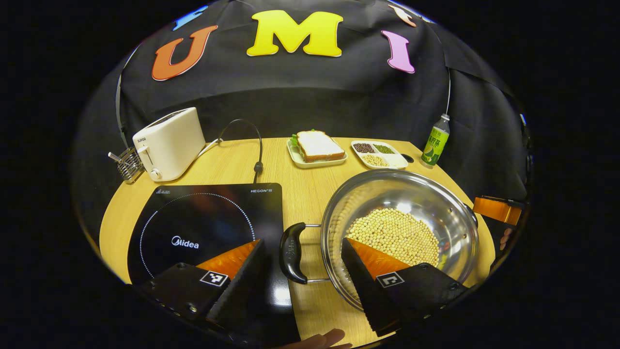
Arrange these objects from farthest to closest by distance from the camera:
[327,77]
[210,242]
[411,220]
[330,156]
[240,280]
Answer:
1. [327,77]
2. [330,156]
3. [411,220]
4. [210,242]
5. [240,280]

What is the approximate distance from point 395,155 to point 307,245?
0.354m

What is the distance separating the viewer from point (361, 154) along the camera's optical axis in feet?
1.232

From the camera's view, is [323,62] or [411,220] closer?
[411,220]

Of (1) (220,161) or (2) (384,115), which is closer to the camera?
(1) (220,161)

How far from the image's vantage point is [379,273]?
79 mm

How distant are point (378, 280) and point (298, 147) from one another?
0.368 m

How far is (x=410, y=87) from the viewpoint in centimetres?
44.2

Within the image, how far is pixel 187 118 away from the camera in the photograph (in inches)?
11.49

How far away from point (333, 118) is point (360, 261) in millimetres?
555

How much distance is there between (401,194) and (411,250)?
0.365 ft

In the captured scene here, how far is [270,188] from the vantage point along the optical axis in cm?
22.4

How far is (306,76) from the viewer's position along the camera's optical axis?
430mm

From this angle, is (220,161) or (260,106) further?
(260,106)

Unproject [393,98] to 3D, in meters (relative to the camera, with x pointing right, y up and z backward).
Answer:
(0.345, 0.358, -0.482)

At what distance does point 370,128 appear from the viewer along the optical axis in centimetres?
57.2

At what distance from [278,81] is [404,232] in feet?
1.904

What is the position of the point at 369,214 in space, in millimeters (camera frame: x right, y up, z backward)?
(98, -68, -226)

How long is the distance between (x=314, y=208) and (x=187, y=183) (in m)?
0.292

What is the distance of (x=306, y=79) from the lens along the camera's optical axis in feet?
1.432

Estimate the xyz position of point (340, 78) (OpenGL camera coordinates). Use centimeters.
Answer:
(11.8, 40.3, -44.6)

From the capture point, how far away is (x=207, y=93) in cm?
38.8

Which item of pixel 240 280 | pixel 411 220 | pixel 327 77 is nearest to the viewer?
pixel 240 280
